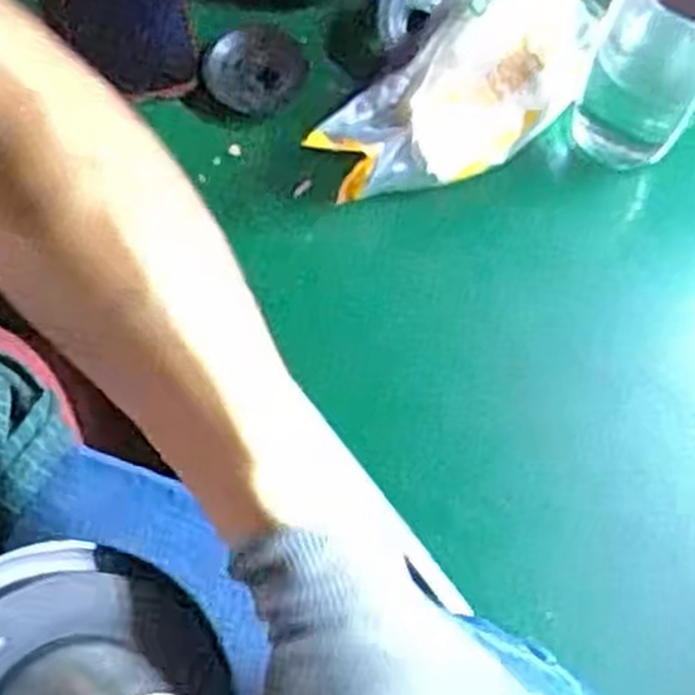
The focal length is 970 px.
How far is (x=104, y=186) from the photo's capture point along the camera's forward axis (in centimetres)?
30.9

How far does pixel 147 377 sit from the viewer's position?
1.053ft

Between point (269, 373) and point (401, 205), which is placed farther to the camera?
point (401, 205)

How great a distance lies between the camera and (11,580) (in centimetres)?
30.5

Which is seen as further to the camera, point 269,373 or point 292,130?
point 292,130

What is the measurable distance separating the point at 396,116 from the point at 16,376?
24.5cm

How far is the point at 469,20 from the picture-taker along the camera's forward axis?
546 millimetres

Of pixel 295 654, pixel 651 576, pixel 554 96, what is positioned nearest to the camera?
pixel 295 654

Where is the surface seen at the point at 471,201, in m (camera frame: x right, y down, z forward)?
(0.071, -0.084, 0.561)

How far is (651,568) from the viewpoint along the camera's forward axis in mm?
530

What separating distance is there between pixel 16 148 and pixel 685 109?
0.387 meters

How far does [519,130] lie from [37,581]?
1.278 feet

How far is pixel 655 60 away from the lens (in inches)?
20.85

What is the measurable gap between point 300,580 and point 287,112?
0.355m

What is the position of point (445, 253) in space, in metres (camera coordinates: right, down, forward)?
(0.056, -0.054, 0.556)

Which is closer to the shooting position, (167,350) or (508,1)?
(167,350)

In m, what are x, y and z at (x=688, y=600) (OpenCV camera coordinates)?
(0.186, 0.138, 0.529)

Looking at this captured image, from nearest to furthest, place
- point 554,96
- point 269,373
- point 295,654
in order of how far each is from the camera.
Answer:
point 295,654
point 269,373
point 554,96

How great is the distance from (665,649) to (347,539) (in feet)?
0.983

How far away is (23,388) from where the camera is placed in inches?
19.10

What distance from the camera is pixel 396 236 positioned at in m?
0.565

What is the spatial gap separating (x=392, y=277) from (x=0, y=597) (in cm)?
31.7

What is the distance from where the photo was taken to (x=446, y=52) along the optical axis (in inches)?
21.17
